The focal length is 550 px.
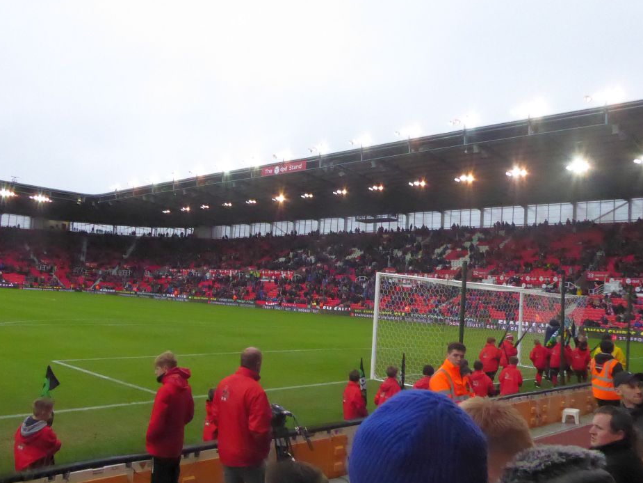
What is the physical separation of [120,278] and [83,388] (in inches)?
2037

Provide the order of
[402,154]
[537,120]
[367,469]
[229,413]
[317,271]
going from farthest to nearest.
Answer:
1. [317,271]
2. [402,154]
3. [537,120]
4. [229,413]
5. [367,469]

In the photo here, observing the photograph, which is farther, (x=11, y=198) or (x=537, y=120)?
(x=11, y=198)

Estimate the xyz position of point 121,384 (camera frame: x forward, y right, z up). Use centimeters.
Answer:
(1217, -457, -326)

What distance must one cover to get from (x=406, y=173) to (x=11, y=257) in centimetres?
4425

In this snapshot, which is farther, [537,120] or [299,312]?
[299,312]

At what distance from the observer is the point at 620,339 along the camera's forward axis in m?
28.7

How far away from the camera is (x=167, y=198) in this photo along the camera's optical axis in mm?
47857

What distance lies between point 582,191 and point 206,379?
35647 mm

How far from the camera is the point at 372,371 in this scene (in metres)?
12.7

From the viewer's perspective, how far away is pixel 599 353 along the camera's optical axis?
9.70 m

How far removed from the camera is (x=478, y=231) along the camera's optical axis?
158 feet

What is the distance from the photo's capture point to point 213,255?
2425 inches

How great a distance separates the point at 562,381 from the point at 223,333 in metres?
13.8

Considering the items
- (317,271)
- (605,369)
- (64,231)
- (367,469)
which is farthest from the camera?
(64,231)

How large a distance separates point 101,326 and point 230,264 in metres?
35.4

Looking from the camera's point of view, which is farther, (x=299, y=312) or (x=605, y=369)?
(x=299, y=312)

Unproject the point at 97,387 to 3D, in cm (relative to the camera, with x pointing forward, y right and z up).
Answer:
(1169, -492, -320)

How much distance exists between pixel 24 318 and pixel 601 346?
2235 cm

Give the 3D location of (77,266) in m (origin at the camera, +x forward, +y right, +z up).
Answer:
(60.00, -27.41, -2.85)

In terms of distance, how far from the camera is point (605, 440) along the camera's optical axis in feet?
9.95

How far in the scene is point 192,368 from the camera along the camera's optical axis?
14762 millimetres

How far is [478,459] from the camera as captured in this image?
1189 millimetres
